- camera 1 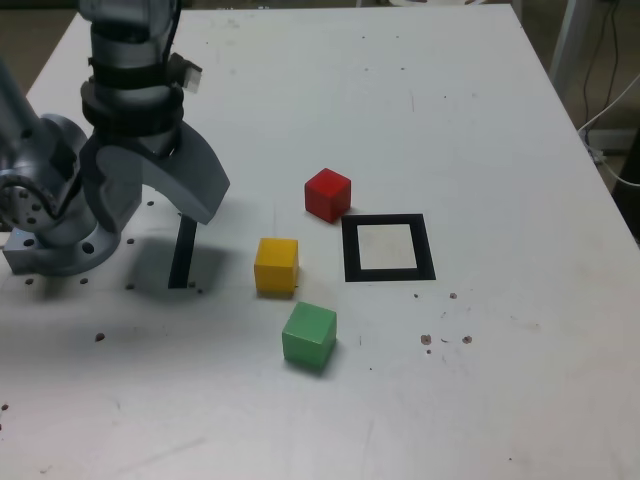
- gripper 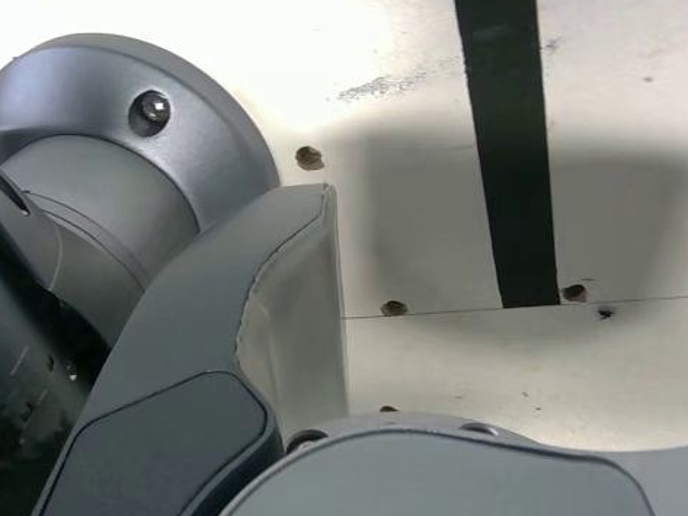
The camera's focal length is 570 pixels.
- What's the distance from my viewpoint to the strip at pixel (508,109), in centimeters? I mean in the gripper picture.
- Approximately 16.2 centimeters
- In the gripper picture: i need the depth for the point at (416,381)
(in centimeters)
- Approximately 24.6 centimeters
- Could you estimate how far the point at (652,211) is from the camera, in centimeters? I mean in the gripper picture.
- Approximately 17.5 centimeters
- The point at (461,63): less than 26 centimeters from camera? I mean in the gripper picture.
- Yes
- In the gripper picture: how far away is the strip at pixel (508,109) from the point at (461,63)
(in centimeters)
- Approximately 1.9 centimeters
